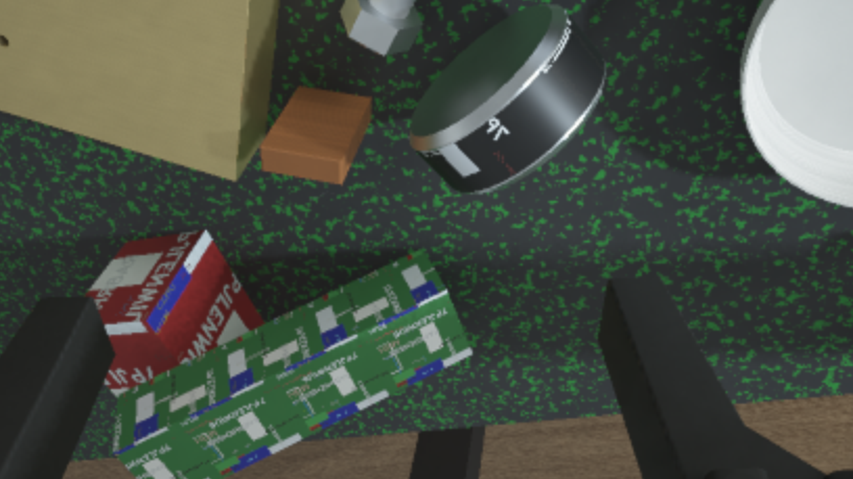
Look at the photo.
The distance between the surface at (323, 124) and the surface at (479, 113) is 10 cm.
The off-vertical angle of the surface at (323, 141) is 0°.
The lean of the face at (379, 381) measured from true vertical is 60°.
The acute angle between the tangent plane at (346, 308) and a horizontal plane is 90°.
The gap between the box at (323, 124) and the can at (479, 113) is 3 cm.
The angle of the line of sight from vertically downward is 43°.
